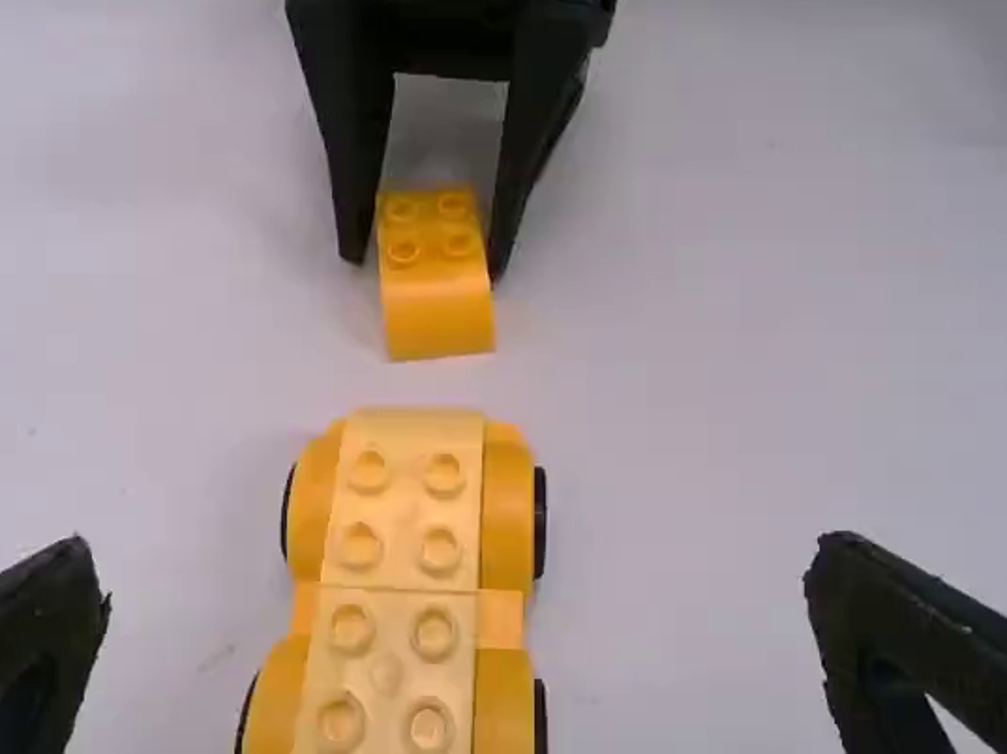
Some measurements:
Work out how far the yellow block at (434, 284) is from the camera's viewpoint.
Around 21.3 cm.
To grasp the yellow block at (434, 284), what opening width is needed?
Around 3.1 cm.
